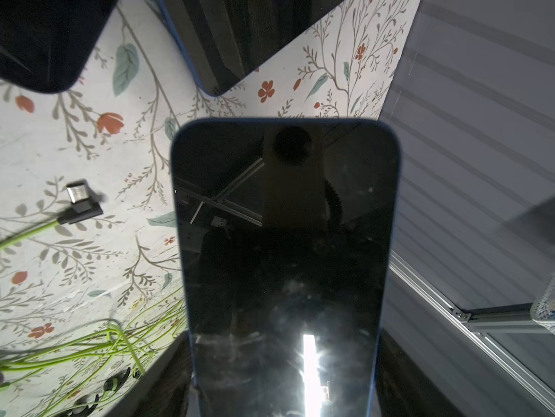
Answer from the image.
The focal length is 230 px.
Operator: please estimate depth for the point at <236, 231>
Tell me briefly.
Robot: In this image, the depth of the point at <236, 231> is roughly 7.8cm.
Operator: please estimate depth for the point at <212, 223>
Tell me briefly.
Robot: In this image, the depth of the point at <212, 223> is roughly 7.8cm.
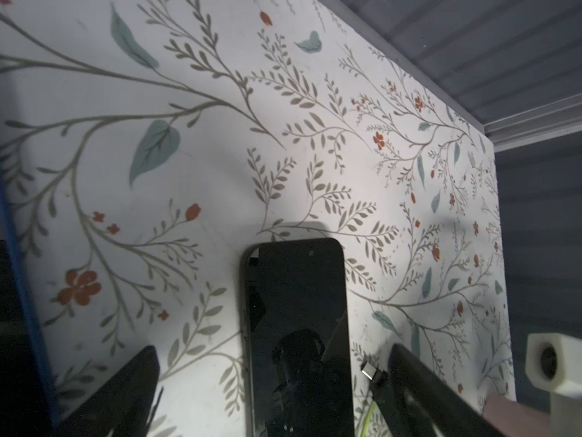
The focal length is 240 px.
Operator: please estimate depth for the point at <268, 255>
Tell me briefly.
Robot: In this image, the depth of the point at <268, 255> is roughly 12.9cm.
Operator: please estimate depth for the point at <155, 168>
Tell me briefly.
Robot: In this image, the depth of the point at <155, 168> is roughly 10.5cm.
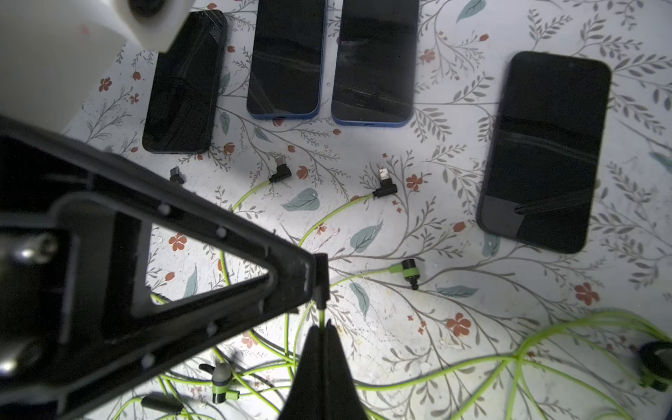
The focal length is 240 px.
Operator: please estimate depth for the point at <386, 49>
Tell me briefly.
Robot: In this image, the depth of the point at <386, 49> is roughly 21.6cm.
Operator: please estimate depth for the point at <579, 404>
Tell me briefly.
Robot: In this image, the depth of the point at <579, 404> is roughly 15.7cm.
